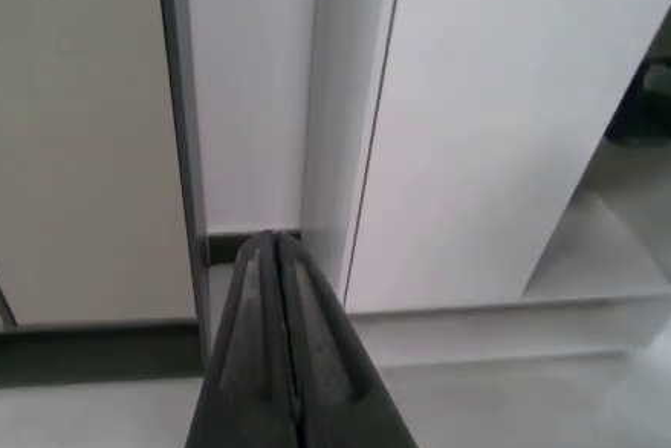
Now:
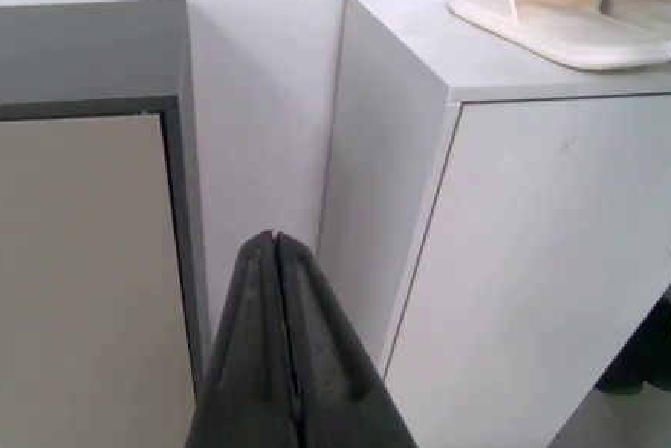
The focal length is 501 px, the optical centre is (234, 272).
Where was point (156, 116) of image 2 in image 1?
out of view
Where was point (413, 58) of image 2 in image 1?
out of view
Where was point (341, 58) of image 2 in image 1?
out of view
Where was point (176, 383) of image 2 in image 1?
[153, 78]
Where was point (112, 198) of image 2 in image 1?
out of view
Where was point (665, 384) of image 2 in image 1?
out of view
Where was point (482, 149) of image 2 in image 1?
out of view
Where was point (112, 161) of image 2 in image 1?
out of view
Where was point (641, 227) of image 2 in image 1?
out of view
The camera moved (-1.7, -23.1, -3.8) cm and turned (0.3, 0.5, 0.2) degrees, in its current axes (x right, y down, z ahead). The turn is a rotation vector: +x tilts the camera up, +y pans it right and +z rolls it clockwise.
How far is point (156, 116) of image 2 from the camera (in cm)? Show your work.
Same point in image 1: out of view, so can't triangulate
Estimated depth ≈ 26.8 cm
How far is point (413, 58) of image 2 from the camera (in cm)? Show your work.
Same point in image 1: out of view, so can't triangulate
Estimated depth ≈ 30.2 cm
